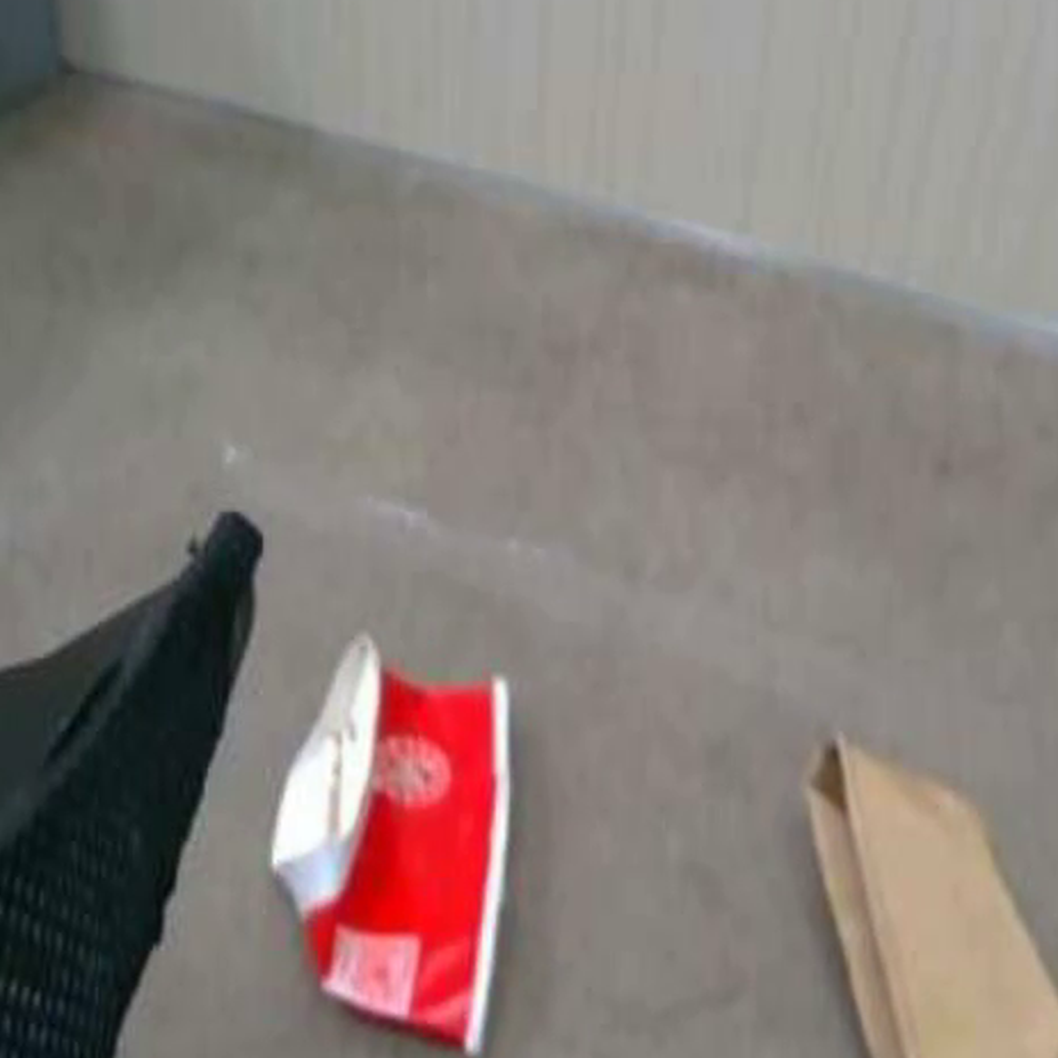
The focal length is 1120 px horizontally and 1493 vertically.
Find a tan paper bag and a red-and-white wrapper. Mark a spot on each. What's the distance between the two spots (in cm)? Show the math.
Tan paper bag: pixel (965, 1027), depth ≈ 44.7 cm
Red-and-white wrapper: pixel (396, 846), depth ≈ 50.1 cm
Offset across the image ≈ 24.5 cm
Depth offset = 50.1 - 44.7 = 5.4 cm
Distance = sqrt(offset across the image^2 + depth offset^2) = sqrt(24.5^2 + 5.4^2) = 25.1 cm
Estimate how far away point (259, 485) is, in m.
0.704
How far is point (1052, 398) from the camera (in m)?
0.921
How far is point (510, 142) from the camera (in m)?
1.018
